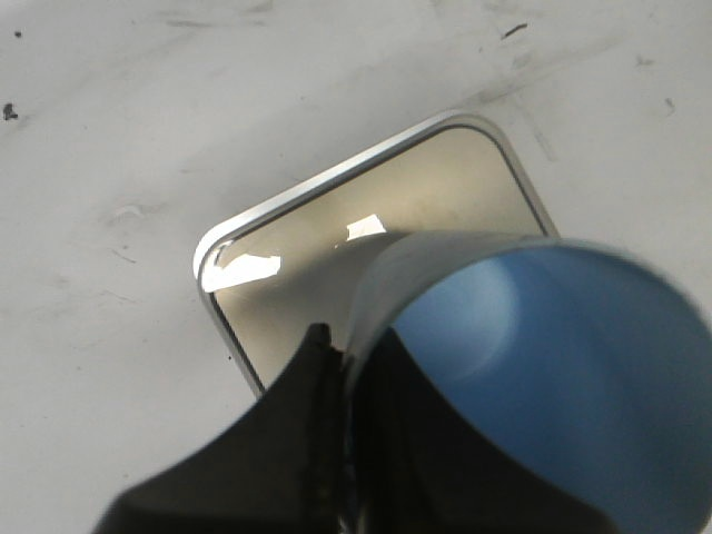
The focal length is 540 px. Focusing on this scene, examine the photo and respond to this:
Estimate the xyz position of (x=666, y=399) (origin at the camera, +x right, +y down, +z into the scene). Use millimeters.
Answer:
(83, 42, 147)

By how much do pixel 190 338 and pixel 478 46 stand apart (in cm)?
19.5

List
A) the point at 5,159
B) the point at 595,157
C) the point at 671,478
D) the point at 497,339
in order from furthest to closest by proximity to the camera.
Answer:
the point at 595,157 > the point at 5,159 > the point at 497,339 > the point at 671,478

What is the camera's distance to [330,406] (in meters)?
0.091

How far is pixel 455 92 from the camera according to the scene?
264 millimetres

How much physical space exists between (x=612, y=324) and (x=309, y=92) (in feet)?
0.538

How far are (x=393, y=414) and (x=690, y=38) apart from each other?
0.283 meters

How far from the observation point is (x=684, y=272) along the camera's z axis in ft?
0.902

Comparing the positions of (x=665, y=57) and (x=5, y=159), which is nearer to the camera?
(x=5, y=159)

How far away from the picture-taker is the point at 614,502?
14.1 centimetres

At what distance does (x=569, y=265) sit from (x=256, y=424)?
138 millimetres

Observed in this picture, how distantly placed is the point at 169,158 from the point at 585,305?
7.27 inches

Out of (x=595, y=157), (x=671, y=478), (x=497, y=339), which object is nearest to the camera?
(x=671, y=478)

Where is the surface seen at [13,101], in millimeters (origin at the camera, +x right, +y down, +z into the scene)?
(-152, -62, 244)

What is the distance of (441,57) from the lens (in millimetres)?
263

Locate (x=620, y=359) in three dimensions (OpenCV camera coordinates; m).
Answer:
(0.078, 0.035, 0.162)

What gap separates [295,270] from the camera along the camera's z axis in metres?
0.215

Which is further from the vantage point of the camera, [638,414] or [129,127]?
[129,127]

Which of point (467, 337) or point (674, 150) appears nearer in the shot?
point (467, 337)

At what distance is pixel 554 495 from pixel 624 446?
3.97 inches

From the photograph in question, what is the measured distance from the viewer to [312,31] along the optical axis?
10.14 inches

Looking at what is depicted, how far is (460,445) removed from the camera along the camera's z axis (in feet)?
0.249

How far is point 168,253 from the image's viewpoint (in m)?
0.250
